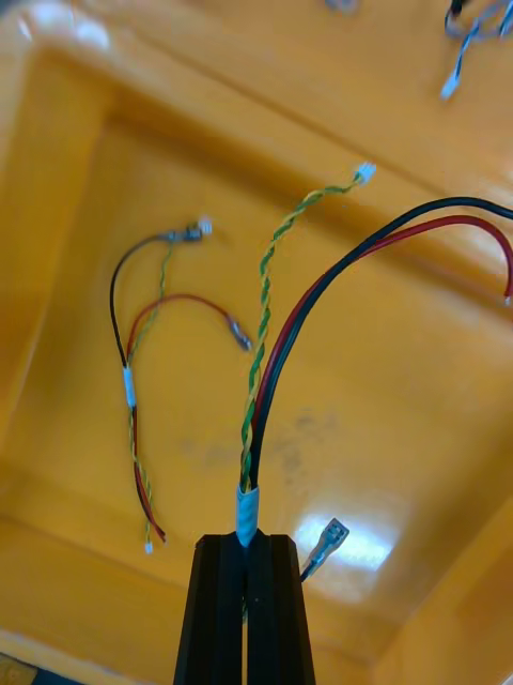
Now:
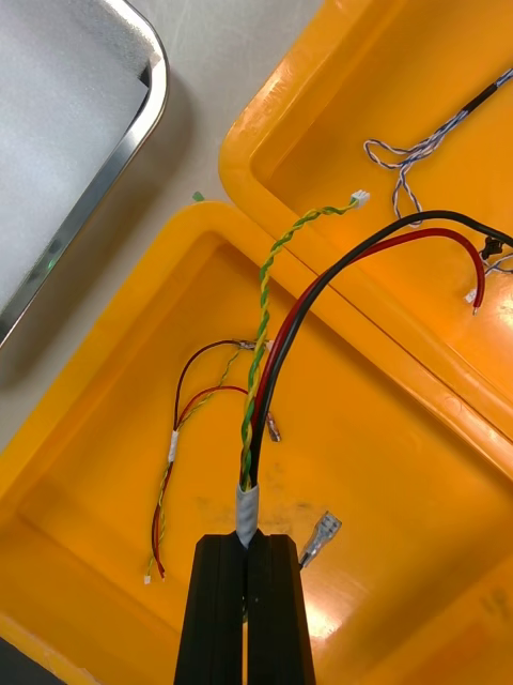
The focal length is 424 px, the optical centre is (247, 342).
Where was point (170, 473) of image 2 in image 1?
[136, 420]
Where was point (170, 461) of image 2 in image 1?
[132, 406]
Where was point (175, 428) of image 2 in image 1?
[125, 364]
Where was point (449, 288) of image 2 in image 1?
[418, 83]
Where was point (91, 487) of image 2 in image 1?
[55, 459]
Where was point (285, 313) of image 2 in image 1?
[213, 178]
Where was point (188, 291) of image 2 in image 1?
[87, 186]
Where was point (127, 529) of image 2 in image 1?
[111, 496]
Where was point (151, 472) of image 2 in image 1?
[115, 424]
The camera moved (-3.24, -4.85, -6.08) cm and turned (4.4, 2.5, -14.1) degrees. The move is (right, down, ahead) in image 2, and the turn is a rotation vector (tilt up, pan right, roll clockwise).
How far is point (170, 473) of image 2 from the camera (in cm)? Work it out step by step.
Same point in image 1: (136, 420)
Lens distortion: small
Without the rotation = (136, 420) rotated by (-4.4, -2.5, 14.1) degrees = (94, 422)
Disparity in x = 94 - 170 = -76 px
Pixels from centre = 94 - 247 = -153 px
Depth = (focal length · move right - pixels from centre · move ahead) / disparity = (424 · (-3.24) - (-153) · (-6.08)) / (-76) = (-1373.76 - 930.24) / (-76) = -2304 / (-76) = 30.3 cm
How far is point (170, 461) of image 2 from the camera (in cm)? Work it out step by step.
Same point in image 1: (132, 406)
Lens distortion: small
Without the rotation = (132, 406) rotated by (-4.4, -2.5, 14.1) degrees = (94, 407)
Disparity in x = 94 - 170 = -76 px
Pixels from centre = 94 - 247 = -153 px
Depth = (focal length · move right - pixels from centre · move ahead) / disparity = (424 · (-3.24) - (-153) · (-6.08)) / (-76) = (-1373.76 - 930.24) / (-76) = -2304 / (-76) = 30.3 cm
